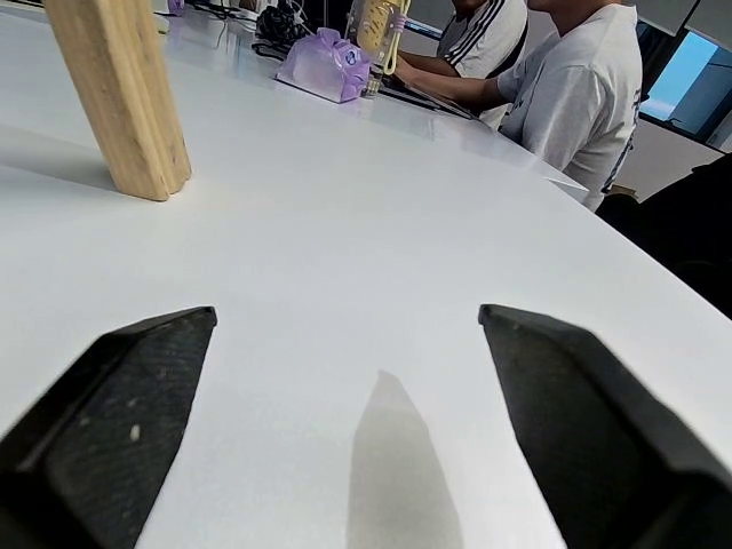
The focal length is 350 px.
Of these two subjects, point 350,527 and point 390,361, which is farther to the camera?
point 390,361

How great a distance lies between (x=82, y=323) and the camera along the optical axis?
4.45 inches

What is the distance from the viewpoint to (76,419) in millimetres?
52

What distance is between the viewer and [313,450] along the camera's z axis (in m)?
0.10

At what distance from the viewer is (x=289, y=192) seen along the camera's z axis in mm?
225

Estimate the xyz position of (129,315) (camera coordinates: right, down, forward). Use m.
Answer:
(-0.080, 0.007, 0.122)

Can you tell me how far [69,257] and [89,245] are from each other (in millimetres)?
10

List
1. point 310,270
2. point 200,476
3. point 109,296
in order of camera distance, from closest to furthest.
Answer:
point 200,476 < point 109,296 < point 310,270

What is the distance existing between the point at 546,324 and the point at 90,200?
191 mm

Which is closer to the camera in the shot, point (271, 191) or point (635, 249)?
point (271, 191)

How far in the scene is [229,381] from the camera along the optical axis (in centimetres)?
11.1

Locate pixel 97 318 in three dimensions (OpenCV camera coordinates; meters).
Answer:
(-0.088, 0.008, 0.117)

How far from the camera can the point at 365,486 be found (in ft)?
0.32

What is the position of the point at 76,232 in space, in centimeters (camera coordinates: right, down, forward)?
(-11.6, -2.5, 14.3)

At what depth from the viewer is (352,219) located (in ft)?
0.73

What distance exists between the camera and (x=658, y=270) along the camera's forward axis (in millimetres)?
330

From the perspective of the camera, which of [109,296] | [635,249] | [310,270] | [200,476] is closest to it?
[200,476]

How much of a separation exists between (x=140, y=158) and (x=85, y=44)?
0.152 ft

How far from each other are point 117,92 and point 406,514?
0.19m

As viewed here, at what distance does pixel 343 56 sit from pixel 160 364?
48.9cm

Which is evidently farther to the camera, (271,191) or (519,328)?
(271,191)

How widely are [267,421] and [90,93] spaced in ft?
0.51

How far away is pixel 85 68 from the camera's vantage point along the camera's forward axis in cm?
13.9
